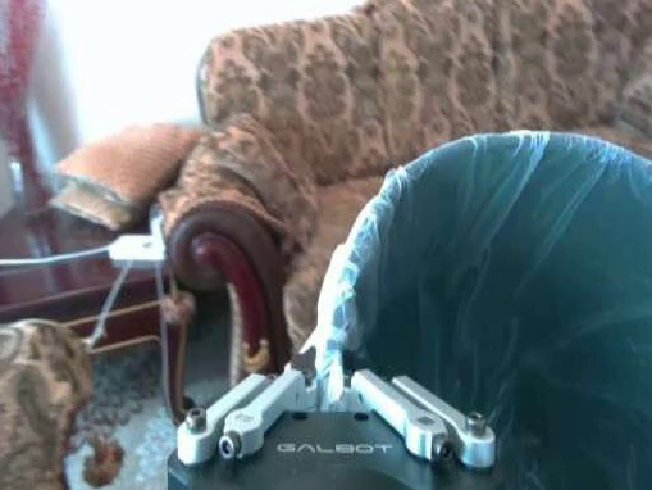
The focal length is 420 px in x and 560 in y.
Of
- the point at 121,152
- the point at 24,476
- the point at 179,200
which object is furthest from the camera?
the point at 121,152

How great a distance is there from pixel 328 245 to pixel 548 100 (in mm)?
1205

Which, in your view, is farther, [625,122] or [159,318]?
[625,122]

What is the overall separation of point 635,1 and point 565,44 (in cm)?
34.7

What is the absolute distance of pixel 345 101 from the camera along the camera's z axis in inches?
68.99

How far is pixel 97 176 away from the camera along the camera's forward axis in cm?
147.1

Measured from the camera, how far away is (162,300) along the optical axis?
128.4 centimetres

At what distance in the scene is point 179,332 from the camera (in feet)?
4.29

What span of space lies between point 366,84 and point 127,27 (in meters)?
1.08

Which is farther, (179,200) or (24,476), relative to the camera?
(179,200)

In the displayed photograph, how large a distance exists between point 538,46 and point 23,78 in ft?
7.21

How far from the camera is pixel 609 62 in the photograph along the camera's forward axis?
1.91 metres

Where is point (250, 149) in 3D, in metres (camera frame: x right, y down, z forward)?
(-0.246, -0.232, 1.330)

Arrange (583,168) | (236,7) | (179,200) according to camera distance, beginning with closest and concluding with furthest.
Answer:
(583,168) < (179,200) < (236,7)

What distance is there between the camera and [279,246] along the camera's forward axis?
134.1 cm

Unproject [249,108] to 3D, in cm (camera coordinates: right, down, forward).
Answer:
(-31.6, -41.8, 167.4)

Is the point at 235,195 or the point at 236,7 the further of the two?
the point at 236,7

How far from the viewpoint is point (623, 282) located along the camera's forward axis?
262mm

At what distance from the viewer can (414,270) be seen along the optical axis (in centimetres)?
26.5

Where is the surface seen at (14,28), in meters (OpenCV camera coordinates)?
(-1.280, -0.664, 1.605)

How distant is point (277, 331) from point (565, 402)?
110.4 cm

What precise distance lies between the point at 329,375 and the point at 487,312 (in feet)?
0.44

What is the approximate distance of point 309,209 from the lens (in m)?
1.45
